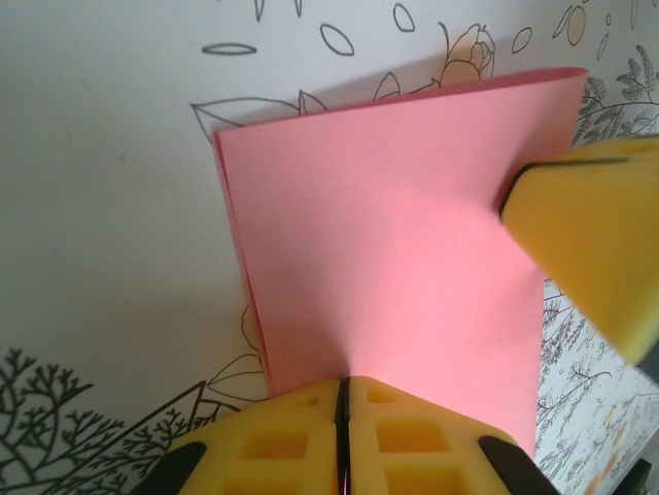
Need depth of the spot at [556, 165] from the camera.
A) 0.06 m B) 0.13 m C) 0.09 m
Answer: C) 0.09 m
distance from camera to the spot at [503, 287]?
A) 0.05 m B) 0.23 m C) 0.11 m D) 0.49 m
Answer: C) 0.11 m
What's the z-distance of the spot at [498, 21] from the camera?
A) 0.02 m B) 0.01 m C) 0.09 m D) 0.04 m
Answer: C) 0.09 m
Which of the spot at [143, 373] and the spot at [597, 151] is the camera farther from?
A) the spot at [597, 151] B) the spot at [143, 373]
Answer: A) the spot at [597, 151]
